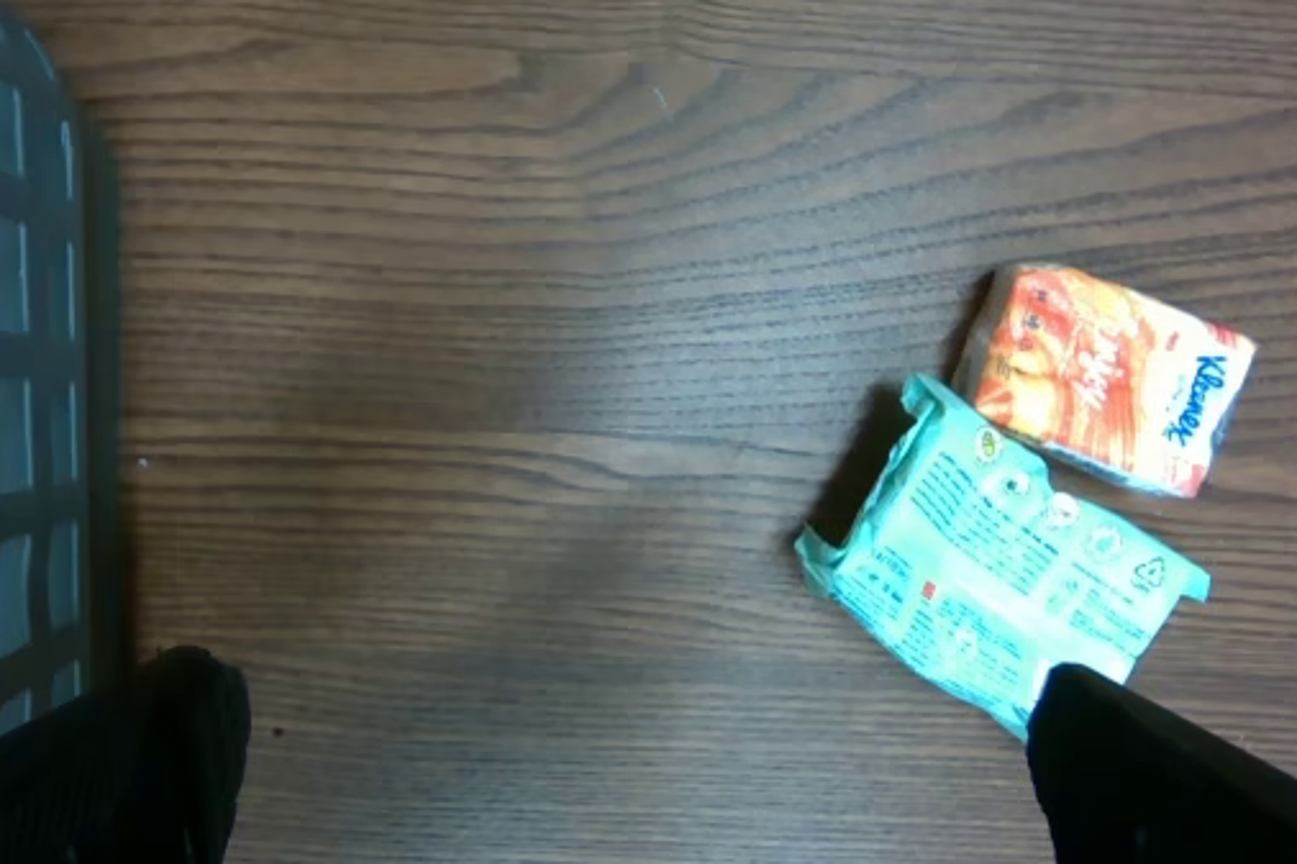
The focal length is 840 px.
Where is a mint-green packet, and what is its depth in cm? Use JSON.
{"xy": [995, 578], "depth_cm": 25.0}
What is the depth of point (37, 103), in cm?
20.0
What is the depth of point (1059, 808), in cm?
9.0
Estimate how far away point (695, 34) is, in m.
0.269
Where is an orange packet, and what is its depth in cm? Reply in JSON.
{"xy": [1098, 367], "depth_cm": 24.9}
